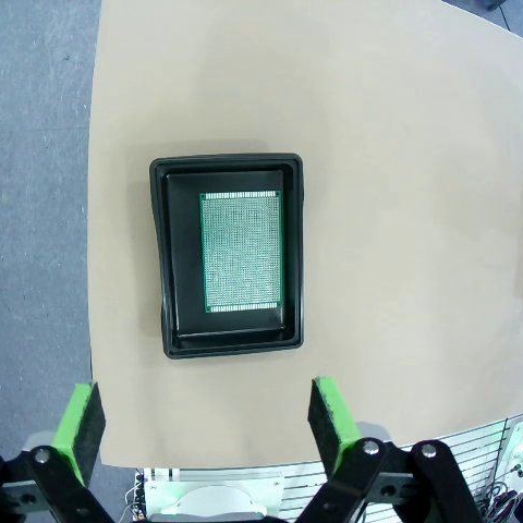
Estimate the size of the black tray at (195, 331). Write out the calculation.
Physical size ~ 18.9 cm
Edge pixels: (225, 155), (237, 353)
Apparent size = sqrt((237 - 225)**2 + (353 - 155)**2) = 198 px
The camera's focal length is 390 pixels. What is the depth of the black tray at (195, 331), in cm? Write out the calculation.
Depth = focal length * physical size / apparent size = 390 * 18.9 / 198 = 37.2 cm
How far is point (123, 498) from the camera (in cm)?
147.9
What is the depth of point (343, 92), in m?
0.366
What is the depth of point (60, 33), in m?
1.089
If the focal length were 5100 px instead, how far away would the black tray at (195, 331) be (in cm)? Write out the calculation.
Depth = focal length * physical size / apparent size = 5100 * 18.9 / 198 = 486.8 cm
